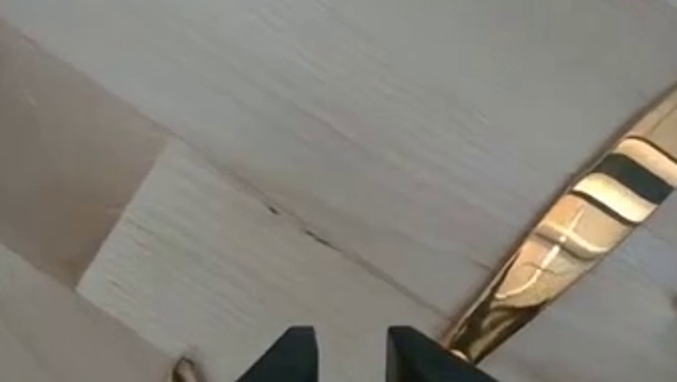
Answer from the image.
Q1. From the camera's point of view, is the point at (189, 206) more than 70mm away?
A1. Yes

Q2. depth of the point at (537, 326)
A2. 169mm

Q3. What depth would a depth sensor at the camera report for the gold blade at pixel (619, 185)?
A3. 170mm

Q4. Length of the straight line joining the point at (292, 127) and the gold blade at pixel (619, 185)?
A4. 83mm

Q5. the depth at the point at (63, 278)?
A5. 162mm

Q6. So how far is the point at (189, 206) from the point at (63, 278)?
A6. 38mm

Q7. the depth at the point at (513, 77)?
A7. 169mm

